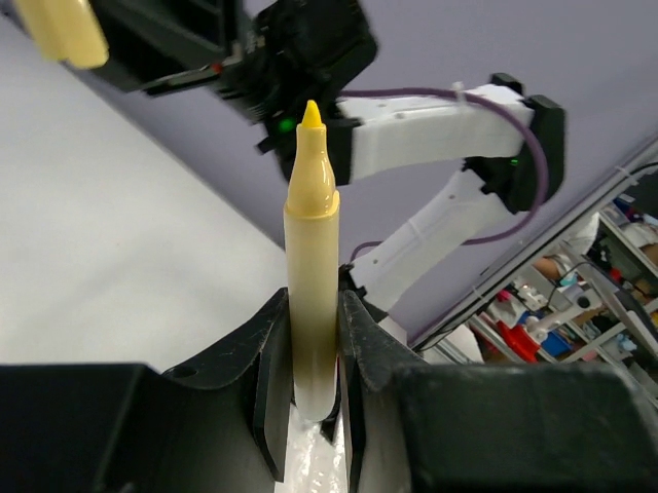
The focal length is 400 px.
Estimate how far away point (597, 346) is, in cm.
381.8
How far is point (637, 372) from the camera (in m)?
3.759
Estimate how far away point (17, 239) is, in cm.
39.3
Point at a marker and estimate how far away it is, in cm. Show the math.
Location: (312, 210)
Opposite edges: (287, 261), (337, 261)
Span in pixels = 337 - 287 = 50 px
Physical span ≈ 1.4 cm
Depth = focal length · physical span / span in pixels = 400 · 1.4 / 50 = 11.2 cm
